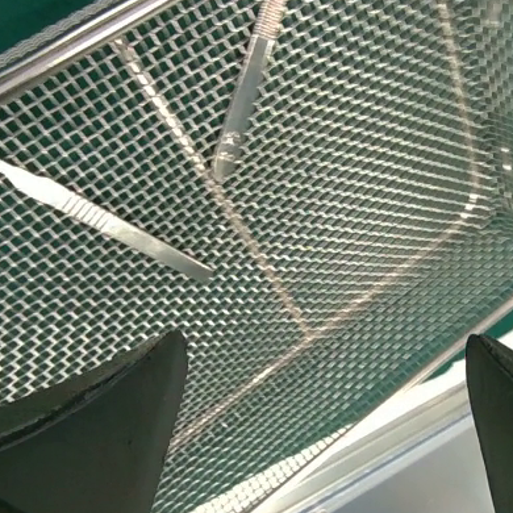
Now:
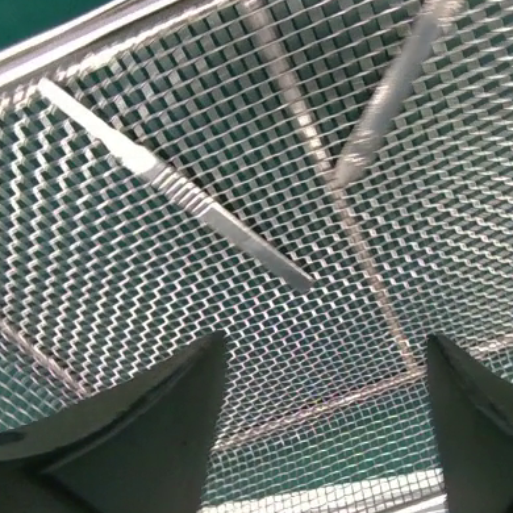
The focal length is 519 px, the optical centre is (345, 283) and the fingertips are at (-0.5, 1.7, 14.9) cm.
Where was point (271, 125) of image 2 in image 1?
[152, 140]
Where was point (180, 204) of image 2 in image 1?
[84, 223]
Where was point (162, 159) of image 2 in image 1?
[62, 185]
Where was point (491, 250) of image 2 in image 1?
[345, 213]
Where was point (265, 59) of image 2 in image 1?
[136, 87]
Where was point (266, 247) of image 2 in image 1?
[166, 247]
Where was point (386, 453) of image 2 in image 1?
[304, 420]
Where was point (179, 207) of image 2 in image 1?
[83, 226]
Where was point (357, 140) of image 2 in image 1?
[224, 141]
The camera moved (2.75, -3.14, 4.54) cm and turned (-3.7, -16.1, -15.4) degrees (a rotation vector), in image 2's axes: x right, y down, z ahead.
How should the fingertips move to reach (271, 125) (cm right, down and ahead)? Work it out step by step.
Same point in image 1: (152, 140)
Lens distortion: small
Corrected for the turn = (152, 140) rotated by (3.7, 16.1, 15.4) degrees = (349, 86)
Disparity in x = 349 - 271 = 78 px
Pixels from centre = 349 - 345 = 4 px
Depth = (focal length × move right - pixels from centre × move ahead) / disparity = (519 × 2.75 - 4 × 4.54) / 78 = (1427.25 - 18.16) / 78 = 1409.09 / 78 = 18.1 cm
Right of the camera = (x - centre x) × depth / focal length = (271 - 345) × 18.1 / 519 = -2.6 cm
Down from the camera = (y - centre y) × depth / focal length = (125 - 283) × 18.1 / 519 = -5.5 cm
Offset = (right, down, depth) - fingertips = (-2.6, -5.5, 18.1) - (-0.5, 1.7, 14.9) = (-2.1, -7.2, 3.2) cm
Between the fingers? no
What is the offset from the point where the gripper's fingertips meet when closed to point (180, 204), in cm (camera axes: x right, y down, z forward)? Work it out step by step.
Same point in image 1: (84, 223)
Lens distortion: small
Corrected for the turn = (84, 223) rotated by (3.7, 16.1, 15.4) degrees = (271, 152)
Disparity in x = 271 - 180 = 91 px
Pixels from centre = 271 - 345 = -74 px
Depth = (focal length × move right - pixels from centre × move ahead) / disparity = (519 × 2.75 - (-74) × 4.54) / 91 = (1427.25 - (-335.96)) / 91 = 1763.21 / 91 = 19.4 cm
Right of the camera = (x - centre x) × depth / focal length = (180 - 345) × 19.4 / 519 = -6.2 cm
Down from the camera = (y - centre y) × depth / focal length = (204 - 283) × 19.4 / 519 = -3.0 cm
Offset = (right, down, depth) - fingertips = (-6.2, -3.0, 19.4) - (-0.5, 1.7, 14.9) = (-5.7, -4.7, 4.5) cm
Between the fingers? no
